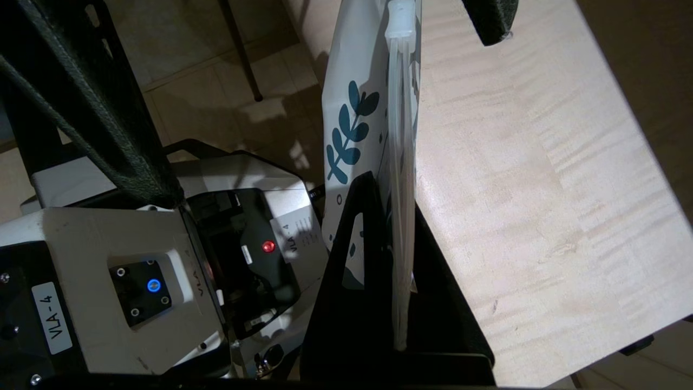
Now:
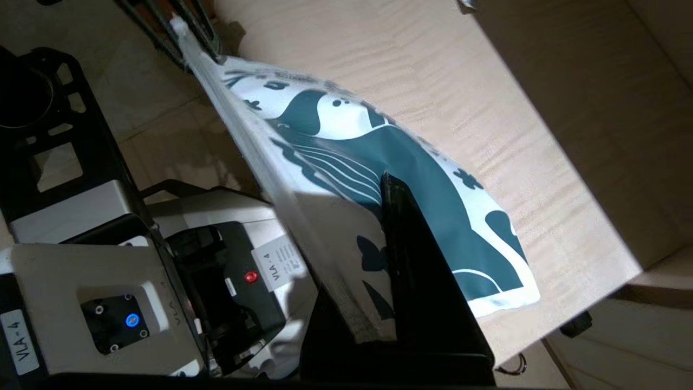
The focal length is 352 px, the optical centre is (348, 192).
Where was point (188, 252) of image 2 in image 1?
[205, 215]
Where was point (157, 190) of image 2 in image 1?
[176, 149]
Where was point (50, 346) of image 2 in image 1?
[83, 323]
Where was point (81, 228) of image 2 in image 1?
[105, 186]
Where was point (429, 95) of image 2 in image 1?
[508, 77]
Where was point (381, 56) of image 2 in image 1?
[458, 25]
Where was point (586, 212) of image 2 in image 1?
[671, 225]
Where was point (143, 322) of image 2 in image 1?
[164, 288]
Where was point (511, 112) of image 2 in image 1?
[599, 104]
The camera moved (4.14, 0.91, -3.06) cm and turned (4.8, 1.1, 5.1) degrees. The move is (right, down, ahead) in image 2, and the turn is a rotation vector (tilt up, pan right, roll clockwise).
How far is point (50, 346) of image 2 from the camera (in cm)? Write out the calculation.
Same point in image 1: (83, 323)
Lens distortion: small
Corrected for the turn = (83, 323) rotated by (-4.8, -1.1, -5.1) degrees = (76, 385)
Disparity in y = 385 - 346 = 39 px
Pixels from centre = 385 - 192 = 193 px
Depth = (focal length · move down - pixels from centre · move ahead) / disparity = (352 · 0.91 - 193 · (-3.06)) / 39 = (320.32 - (-590.58)) / 39 = 910.9 / 39 = 23.4 cm
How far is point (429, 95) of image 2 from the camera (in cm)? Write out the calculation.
Same point in image 1: (508, 77)
Lens distortion: small
Corrected for the turn = (508, 77) rotated by (-4.8, -1.1, -5.1) degrees = (487, 97)
Disparity in x = 487 - 429 = 58 px
Pixels from centre = 487 - 348 = 139 px
Depth = (focal length · move right - pixels from centre · move ahead) / disparity = (352 · 4.14 - 139 · (-3.06)) / 58 = (1457.28 - (-425.34)) / 58 = 1882.62 / 58 = 32.5 cm
